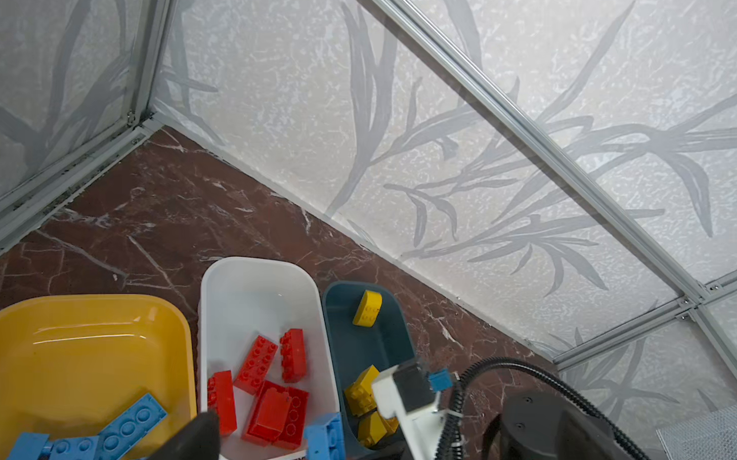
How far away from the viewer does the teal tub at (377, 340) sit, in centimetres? The teal tub at (377, 340) sits about 62.0cm away.
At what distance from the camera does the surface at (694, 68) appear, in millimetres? Roughly 513mm.
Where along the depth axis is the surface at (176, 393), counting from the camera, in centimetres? 38.2cm from the camera.
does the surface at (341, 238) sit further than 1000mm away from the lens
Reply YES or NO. NO.
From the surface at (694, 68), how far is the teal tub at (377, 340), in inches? Roughly 26.3in.
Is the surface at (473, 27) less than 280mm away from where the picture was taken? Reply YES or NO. NO.
